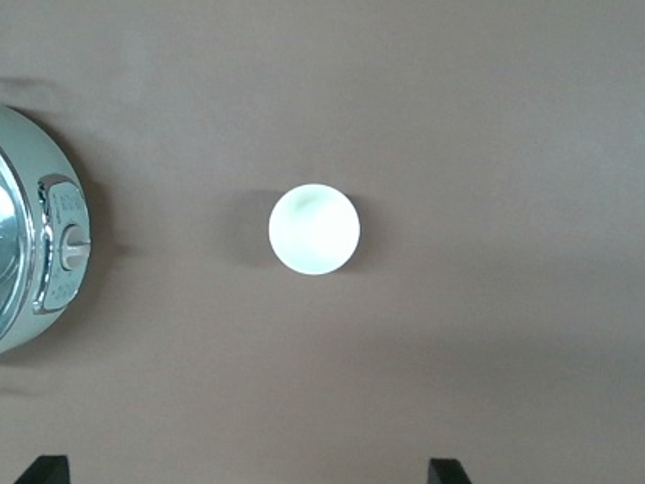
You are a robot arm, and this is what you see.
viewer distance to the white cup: 54 cm
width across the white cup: 8 cm
